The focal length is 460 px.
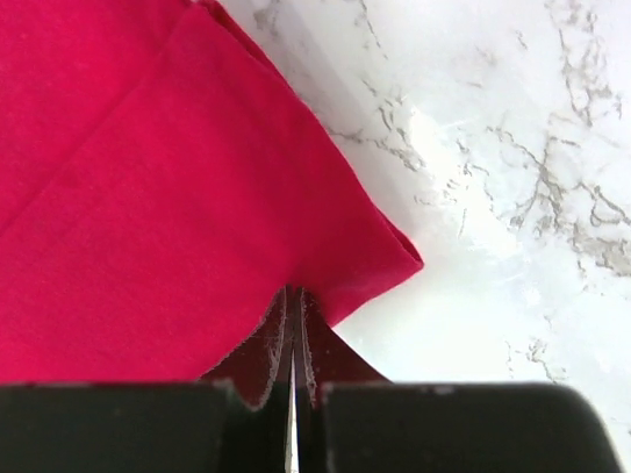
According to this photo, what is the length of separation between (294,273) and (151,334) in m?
0.058

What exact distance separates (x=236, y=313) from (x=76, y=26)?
10.6 centimetres

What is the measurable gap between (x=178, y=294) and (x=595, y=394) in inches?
5.88

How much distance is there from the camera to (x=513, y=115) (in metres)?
0.137

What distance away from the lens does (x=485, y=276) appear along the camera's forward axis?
0.496 ft

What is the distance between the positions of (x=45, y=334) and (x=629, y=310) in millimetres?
205

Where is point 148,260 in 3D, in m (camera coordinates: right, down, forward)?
(-0.058, 0.008, 0.155)

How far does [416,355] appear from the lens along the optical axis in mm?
161

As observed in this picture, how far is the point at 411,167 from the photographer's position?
144mm

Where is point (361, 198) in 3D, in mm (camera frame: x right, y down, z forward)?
(15, -12, 143)

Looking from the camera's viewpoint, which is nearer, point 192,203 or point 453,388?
point 453,388

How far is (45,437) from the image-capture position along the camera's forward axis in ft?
0.102

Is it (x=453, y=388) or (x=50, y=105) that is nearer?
(x=453, y=388)

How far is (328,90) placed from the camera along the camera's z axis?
14.0 cm

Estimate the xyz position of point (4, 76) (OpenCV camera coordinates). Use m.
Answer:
(-0.103, -0.053, 0.145)

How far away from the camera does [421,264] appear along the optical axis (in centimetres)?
14.8

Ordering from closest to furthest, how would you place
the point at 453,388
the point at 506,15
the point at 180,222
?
the point at 453,388 < the point at 506,15 < the point at 180,222

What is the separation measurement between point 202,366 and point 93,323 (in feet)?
0.141

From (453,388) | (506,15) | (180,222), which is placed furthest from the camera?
(180,222)

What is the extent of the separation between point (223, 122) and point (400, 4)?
0.062m

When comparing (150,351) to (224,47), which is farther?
(150,351)

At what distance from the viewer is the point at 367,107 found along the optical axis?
14.0cm

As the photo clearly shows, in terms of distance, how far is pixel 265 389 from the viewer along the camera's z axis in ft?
0.237
